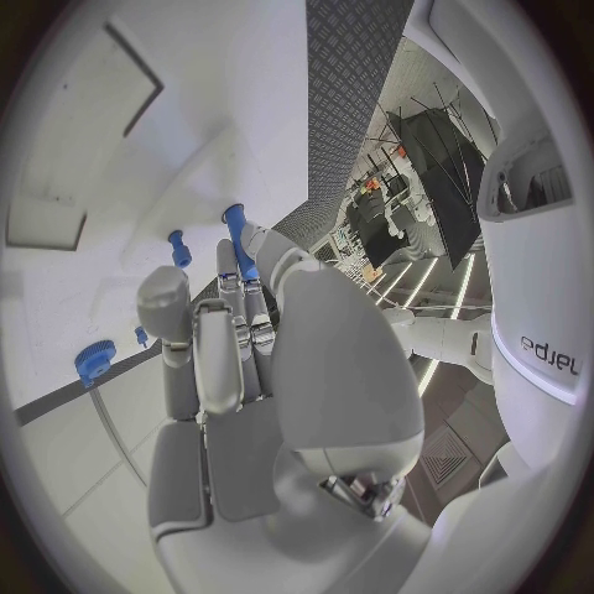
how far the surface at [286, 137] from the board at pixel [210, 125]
The vector from the surface at [286, 137] to the board at pixel [210, 125] has a length of 2.2 in.
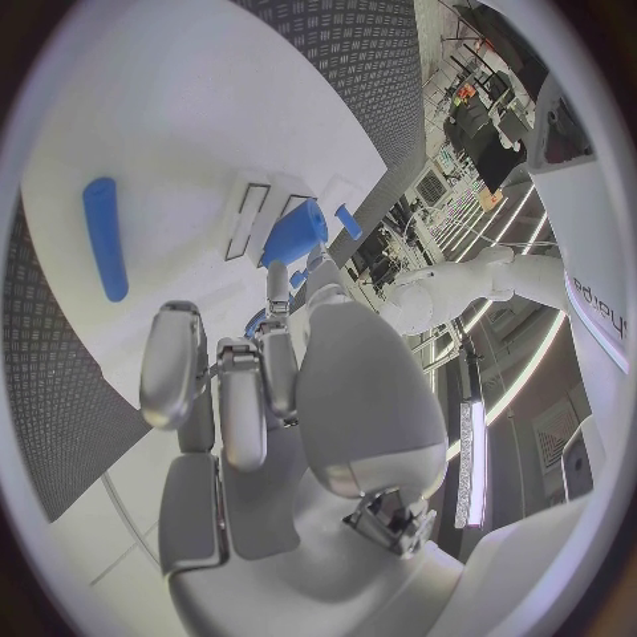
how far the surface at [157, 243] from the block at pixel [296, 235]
The vector from the surface at [157, 243] to the block at pixel [296, 235] has a length of 3.8 in.
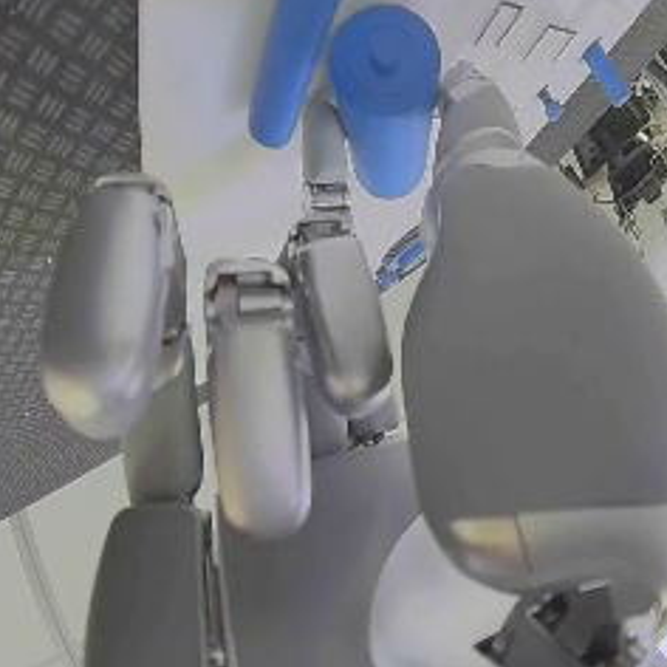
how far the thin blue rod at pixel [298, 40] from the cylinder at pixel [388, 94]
The vector from the thin blue rod at pixel [298, 40] to the cylinder at pixel [388, 94] has a length of 1.3 in.
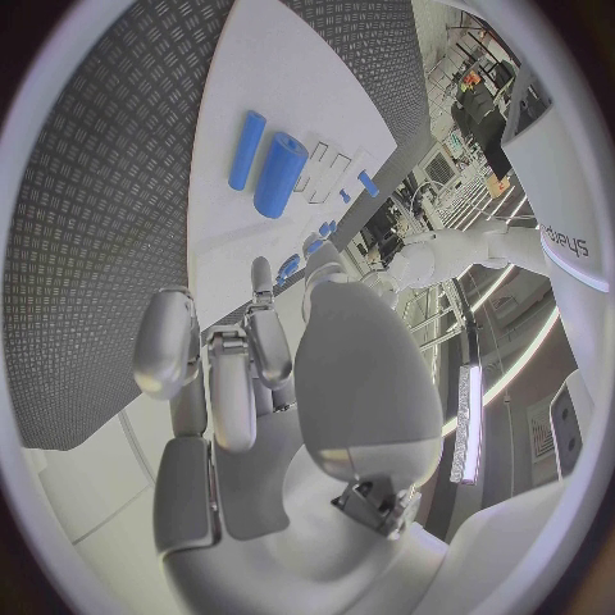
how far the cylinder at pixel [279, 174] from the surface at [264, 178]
The vector from the cylinder at pixel [279, 174] to the surface at [264, 178] has a length of 0.6 in.
